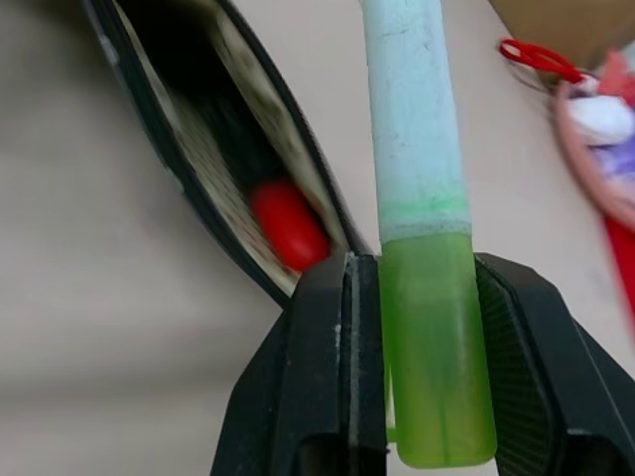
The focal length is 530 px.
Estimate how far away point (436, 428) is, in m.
0.080
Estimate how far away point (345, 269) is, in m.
0.086
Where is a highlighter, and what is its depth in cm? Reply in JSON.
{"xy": [417, 202], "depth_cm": 9.2}
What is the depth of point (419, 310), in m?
0.085
